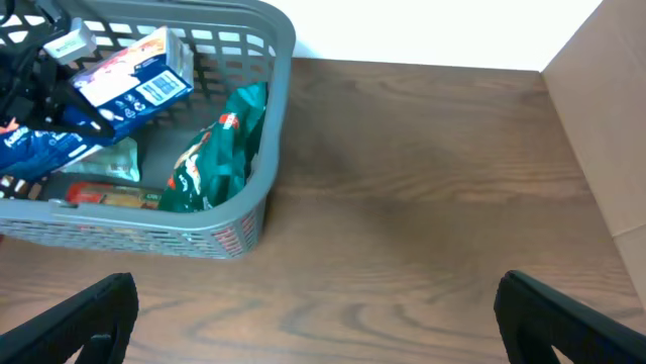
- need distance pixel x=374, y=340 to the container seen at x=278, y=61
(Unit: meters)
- Roughly 0.399 m.
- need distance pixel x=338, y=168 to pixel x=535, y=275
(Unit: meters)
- Roughly 0.374 m.
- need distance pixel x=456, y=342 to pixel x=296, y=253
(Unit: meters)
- Roughly 0.273 m.
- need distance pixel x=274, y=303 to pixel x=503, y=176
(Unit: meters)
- Roughly 0.480 m.
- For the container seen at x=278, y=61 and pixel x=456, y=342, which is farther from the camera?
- Pixel x=456, y=342.
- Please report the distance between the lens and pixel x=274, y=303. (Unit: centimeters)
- Roughly 48.8 cm.
